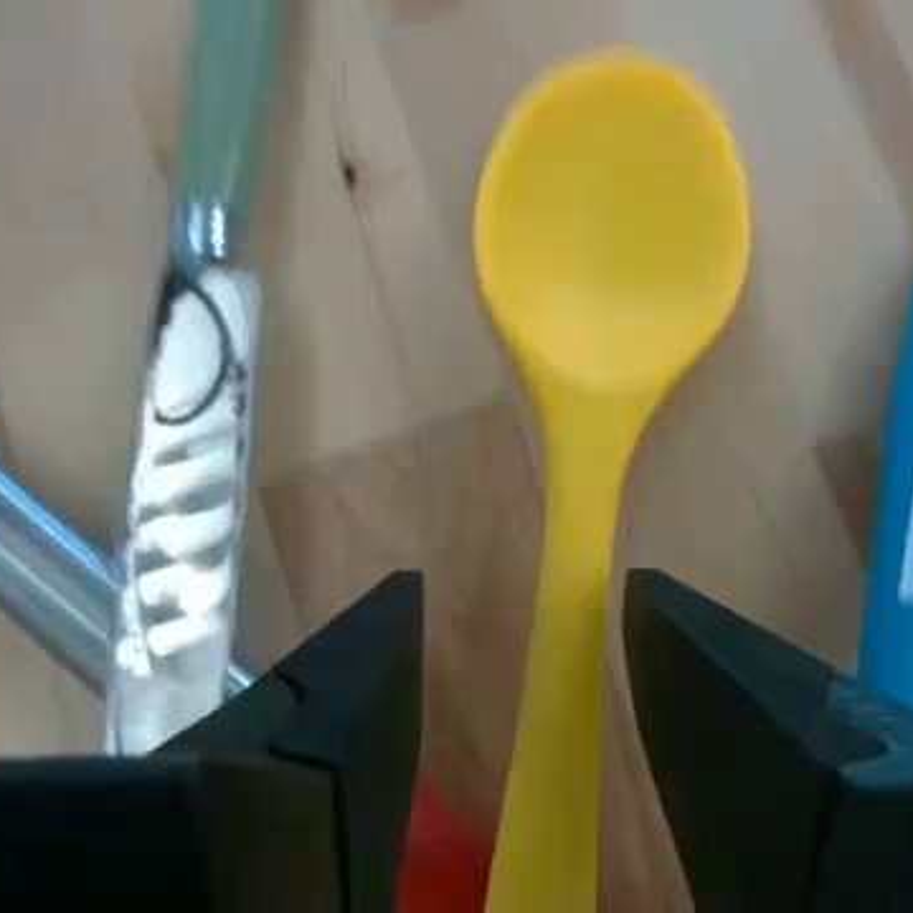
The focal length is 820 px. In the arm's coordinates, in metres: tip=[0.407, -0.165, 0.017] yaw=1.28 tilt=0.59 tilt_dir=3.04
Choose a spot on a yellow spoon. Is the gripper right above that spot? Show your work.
Yellow spoon: at (612, 211)
Spot straight below the gripper: (534, 610)
Offset right in the picture ≈ 0.013 m
Offset up in the picture ≈ 0.063 m
Picture right, in the arm's axes = (cos(yaw), sin(yaw)) = (cos(1.28), sin(1.28)) = (0.287, 0.958)
Picture up, in the arm's axes = (-sin(yaw), cos(yaw)) = (-0.958, 0.287)
Move = offset right × picture right + offset up × picture up = 0.013 × (0.287, 0.958) + 0.063 × (-0.958, 0.287) = (-0.057, 0.031) m
Target = tip + move = (0.407, -0.165) + (-0.057, 0.031) = (0.350, -0.134) m
Distance to move = √((-0.057)² + 0.031²) = 0.065 m
Lined up (within 0.02 m)? 0.065 ≥ 0.02, so no
